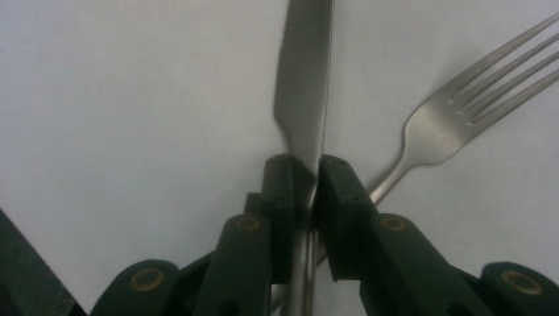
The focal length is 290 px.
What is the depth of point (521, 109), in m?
0.115
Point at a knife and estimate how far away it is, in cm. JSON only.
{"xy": [301, 82], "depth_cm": 9.5}
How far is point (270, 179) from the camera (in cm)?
8.2
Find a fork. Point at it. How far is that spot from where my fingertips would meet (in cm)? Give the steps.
Where the fingertips would meet: pixel (301, 174), depth ≈ 11.2 cm
Fork: pixel (447, 121), depth ≈ 11.2 cm
Forward = object depth - fingertip depth = 11.2 - 11.2 = 0.0 cm
Right of the fingertips ≈ 5.8 cm
Down from the fingertips ≈ -2.1 cm
Total distance = √(forward² + right² + down²) = √(0.0² + 5.8² + (-2.1)²) = 6.2 cm
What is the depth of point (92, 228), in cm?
11.0
